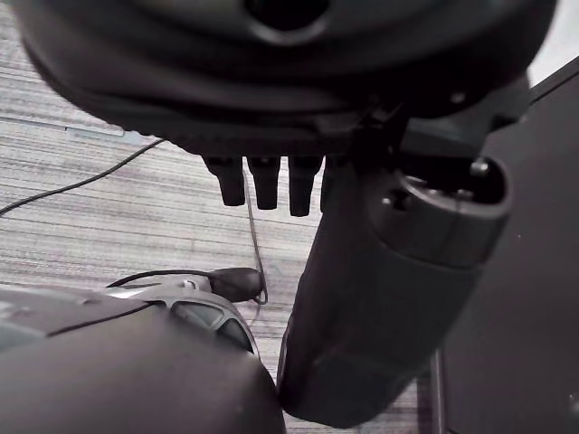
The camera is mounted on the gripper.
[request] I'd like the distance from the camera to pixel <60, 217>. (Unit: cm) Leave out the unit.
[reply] 56
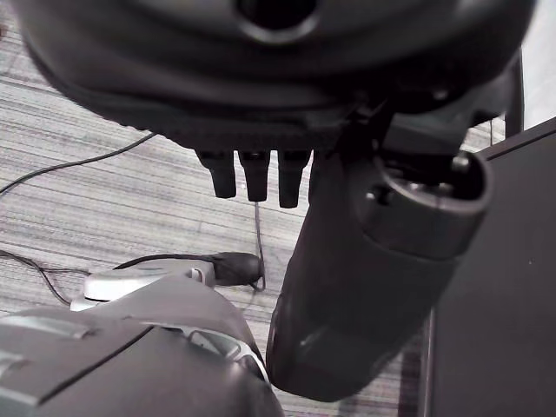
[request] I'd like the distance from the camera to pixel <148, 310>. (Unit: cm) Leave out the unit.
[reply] 13
